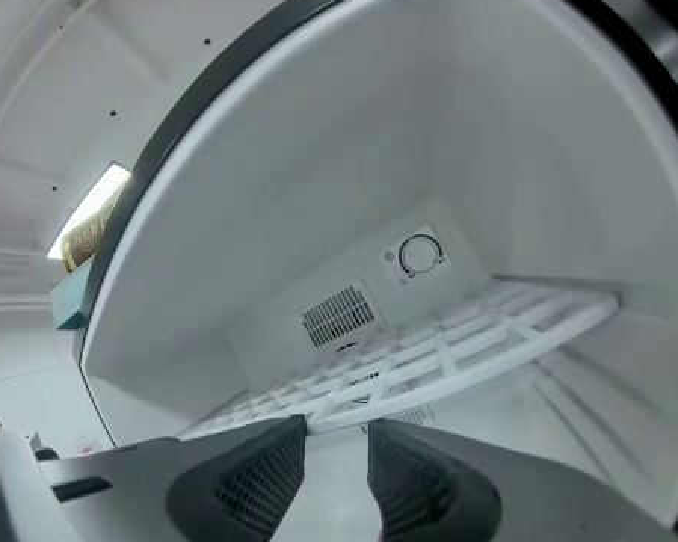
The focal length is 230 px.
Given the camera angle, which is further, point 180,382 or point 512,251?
point 180,382

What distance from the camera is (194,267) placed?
0.120 metres

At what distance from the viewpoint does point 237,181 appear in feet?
0.278

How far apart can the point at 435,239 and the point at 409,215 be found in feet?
0.119

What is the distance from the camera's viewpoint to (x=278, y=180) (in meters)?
0.098

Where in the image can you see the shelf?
[464,340]

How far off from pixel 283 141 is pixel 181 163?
0.036 m

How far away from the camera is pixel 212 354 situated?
273 millimetres

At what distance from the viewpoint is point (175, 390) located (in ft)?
0.682

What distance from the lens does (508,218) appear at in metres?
0.117

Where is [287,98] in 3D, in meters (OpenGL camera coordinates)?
(-0.016, 0.054, -0.063)

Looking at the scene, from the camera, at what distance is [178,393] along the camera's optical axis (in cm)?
20.9

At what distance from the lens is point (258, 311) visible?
29.3 centimetres

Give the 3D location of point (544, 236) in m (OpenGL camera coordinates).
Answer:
(0.098, 0.020, -0.089)

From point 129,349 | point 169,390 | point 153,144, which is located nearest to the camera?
point 153,144

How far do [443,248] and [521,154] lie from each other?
0.503 feet

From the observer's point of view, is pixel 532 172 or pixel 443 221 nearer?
pixel 532 172

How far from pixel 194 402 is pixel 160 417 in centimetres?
4.6
